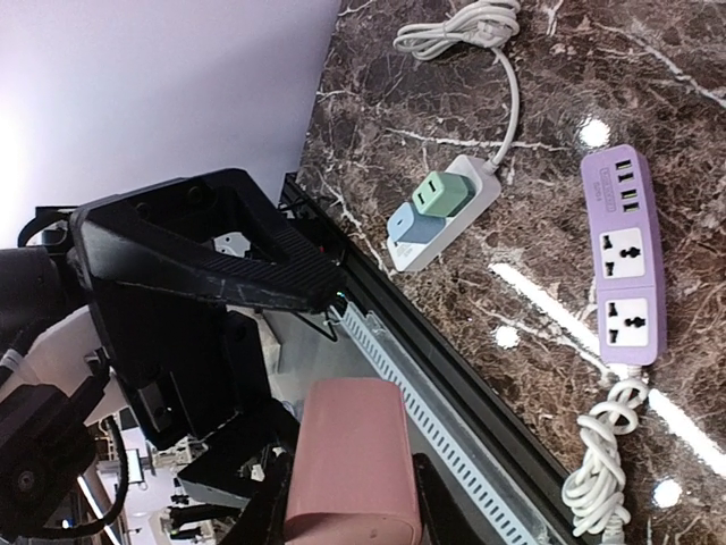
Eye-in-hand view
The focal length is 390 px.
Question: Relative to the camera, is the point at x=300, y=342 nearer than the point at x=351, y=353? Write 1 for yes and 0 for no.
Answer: 0

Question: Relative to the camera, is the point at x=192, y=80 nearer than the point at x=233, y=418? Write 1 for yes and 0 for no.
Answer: 0

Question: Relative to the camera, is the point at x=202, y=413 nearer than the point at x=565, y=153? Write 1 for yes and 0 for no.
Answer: 1

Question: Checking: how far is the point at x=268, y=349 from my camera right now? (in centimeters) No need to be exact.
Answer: 86 cm

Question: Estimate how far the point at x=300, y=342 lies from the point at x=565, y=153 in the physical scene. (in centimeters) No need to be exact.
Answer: 62 cm

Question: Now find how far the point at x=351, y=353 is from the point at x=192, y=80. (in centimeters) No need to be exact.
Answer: 57 cm

